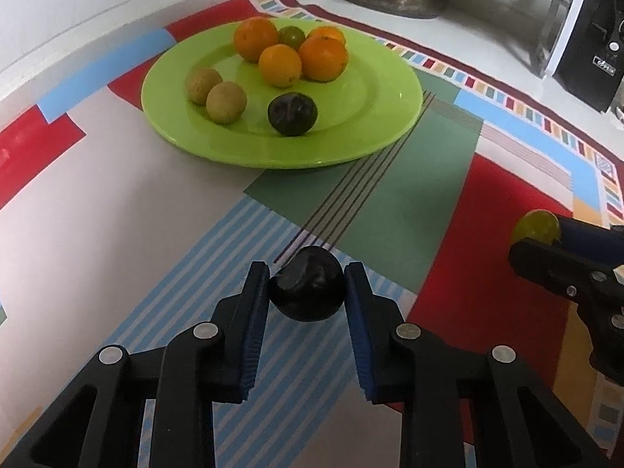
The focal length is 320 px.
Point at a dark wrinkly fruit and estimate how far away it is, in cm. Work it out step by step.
Position in the image: (308, 291)
Edge pixels: (284, 314), (337, 260)
Apparent size = sqrt((337 - 284)**2 + (314 - 260)**2) = 76 px
True size ~ 2.8 cm
Distance from the camera = focal length * true size / apparent size = 320 * 2.8 / 76 = 11.8 cm
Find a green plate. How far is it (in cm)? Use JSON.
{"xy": [362, 128], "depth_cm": 20.6}
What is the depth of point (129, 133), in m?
0.209
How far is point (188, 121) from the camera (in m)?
0.197
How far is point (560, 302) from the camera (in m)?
0.142
